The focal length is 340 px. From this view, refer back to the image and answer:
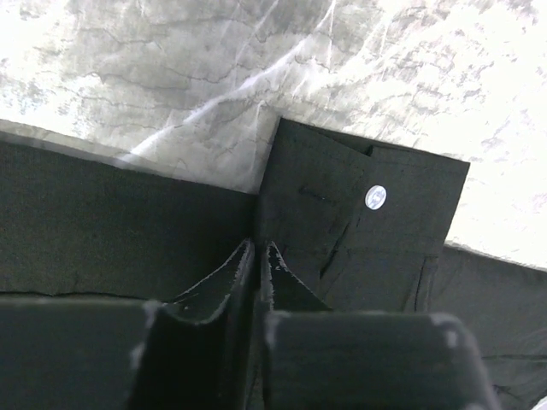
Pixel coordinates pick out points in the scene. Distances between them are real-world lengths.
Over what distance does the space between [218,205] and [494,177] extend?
0.527ft

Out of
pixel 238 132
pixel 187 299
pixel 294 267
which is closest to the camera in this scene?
pixel 187 299

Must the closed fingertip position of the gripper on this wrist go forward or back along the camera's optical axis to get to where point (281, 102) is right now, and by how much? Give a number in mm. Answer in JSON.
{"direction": "back", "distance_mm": 22}

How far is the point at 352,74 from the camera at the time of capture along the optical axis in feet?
0.43

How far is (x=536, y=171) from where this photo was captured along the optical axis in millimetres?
202

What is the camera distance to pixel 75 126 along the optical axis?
0.11 m

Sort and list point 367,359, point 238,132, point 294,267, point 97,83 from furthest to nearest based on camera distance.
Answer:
point 294,267 > point 238,132 > point 97,83 > point 367,359

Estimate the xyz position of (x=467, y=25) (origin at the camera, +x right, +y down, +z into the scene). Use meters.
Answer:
(0.081, -0.076, 0.138)

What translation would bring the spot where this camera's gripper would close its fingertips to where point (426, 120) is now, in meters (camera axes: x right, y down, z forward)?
(0.077, -0.058, 0.005)

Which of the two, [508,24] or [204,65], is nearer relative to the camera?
[204,65]

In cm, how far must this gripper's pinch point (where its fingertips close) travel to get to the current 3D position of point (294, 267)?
2.5

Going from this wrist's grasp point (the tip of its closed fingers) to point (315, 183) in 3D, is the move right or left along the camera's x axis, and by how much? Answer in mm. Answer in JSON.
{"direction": "right", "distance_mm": 25}

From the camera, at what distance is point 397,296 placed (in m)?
0.20

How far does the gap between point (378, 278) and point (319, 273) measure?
0.04 meters

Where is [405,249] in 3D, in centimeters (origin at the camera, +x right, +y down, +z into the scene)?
(7.4, 2.4, 18.5)

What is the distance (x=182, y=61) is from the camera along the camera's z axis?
0.11 meters

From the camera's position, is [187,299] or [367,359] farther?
[187,299]

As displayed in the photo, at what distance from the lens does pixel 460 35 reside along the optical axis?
139mm

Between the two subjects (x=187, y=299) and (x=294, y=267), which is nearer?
(x=187, y=299)

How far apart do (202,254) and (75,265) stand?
0.05 m

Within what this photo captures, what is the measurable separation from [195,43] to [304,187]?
0.07m

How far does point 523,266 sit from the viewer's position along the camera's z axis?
0.25m

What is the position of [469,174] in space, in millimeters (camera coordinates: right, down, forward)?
(109, -18, 183)

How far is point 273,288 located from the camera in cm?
9.0

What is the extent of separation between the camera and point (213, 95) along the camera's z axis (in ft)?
0.39

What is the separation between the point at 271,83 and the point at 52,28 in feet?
0.23

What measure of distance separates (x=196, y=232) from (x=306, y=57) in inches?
3.19
